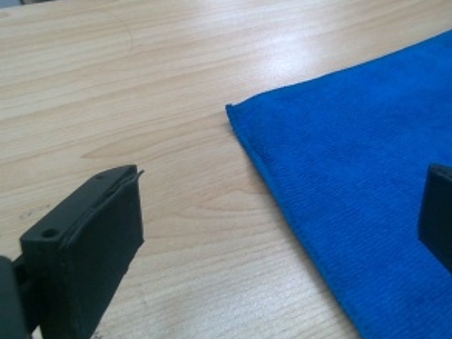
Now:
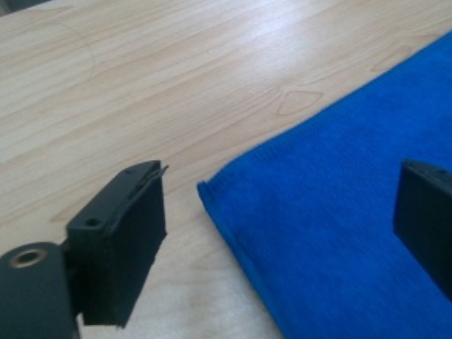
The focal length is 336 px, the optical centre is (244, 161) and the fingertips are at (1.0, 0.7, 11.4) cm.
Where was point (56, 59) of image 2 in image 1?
[100, 38]
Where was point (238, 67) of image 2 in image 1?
[254, 64]
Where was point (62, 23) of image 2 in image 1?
[109, 12]
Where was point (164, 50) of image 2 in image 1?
[193, 42]
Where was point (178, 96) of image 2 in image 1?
[200, 78]
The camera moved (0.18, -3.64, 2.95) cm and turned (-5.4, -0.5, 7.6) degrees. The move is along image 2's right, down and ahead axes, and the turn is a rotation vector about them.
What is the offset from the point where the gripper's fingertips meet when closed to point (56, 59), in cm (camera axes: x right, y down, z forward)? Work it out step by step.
In image 1: (100, 38)
Lens distortion: small
Corrected for the turn = (100, 38) rotated by (5.4, 0.5, -7.6) degrees = (81, 22)
Disparity in y = 22 - 59 = -37 px
Pixels from centre = 22 - 161 = -139 px
Depth = (focal length * move down - pixels from centre * move ahead) / disparity = (336 * (-3.64) - (-139) * 2.95) / (-37) = (-1223.04 - (-410.05)) / (-37) = -812.99 / (-37) = 22.0 cm
Right of the camera ≈ -12.5 cm
Down from the camera ≈ -6.8 cm
Offset = (right, down, depth) - fingertips = (-12.5, -6.8, 22.0) - (1.0, 0.7, 11.4) = (-13.5, -7.5, 10.6) cm
Between the fingers? no
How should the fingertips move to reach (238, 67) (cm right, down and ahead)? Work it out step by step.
In image 1: (254, 64)
Lens distortion: small
Corrected for the turn = (254, 64) rotated by (5.4, 0.5, -7.6) degrees = (242, 28)
Disparity in y = 28 - 67 = -39 px
Pixels from centre = 28 - 161 = -133 px
Depth = (focal length * move down - pixels from centre * move ahead) / disparity = (336 * (-3.64) - (-133) * 2.95) / (-39) = (-1223.04 - (-392.35)) / (-39) = -830.69 / (-39) = 21.3 cm
Right of the camera = (x - centre x) * depth / focal length = (238 - 244) * 21.3 / 336 = -0.4 cm
Down from the camera = (y - centre y) * depth / focal length = (67 - 161) * 21.3 / 336 = -6.0 cm
Offset = (right, down, depth) - fingertips = (-0.4, -6.0, 21.3) - (1.0, 0.7, 11.4) = (-1.4, -6.7, 9.9) cm
Between the fingers? no
